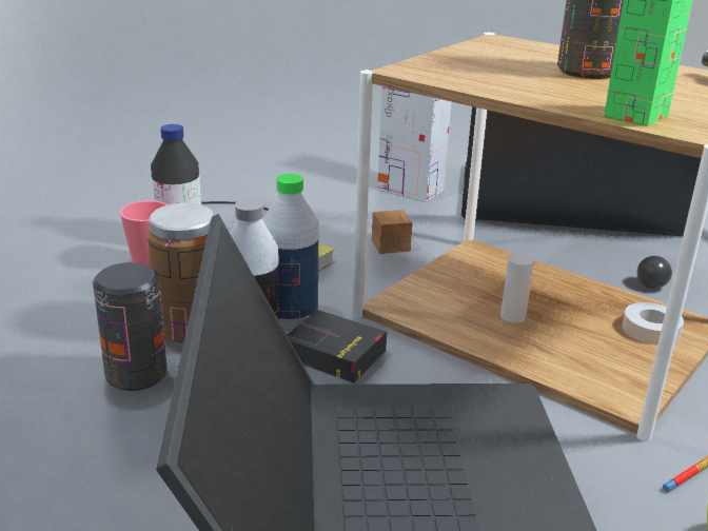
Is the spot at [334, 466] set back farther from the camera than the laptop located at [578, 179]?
No.
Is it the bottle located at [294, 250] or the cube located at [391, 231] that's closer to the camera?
bottle
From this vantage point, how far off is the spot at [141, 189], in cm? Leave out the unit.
135.9
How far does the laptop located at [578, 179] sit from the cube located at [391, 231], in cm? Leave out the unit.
27.8
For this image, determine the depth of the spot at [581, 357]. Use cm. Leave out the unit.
93.6
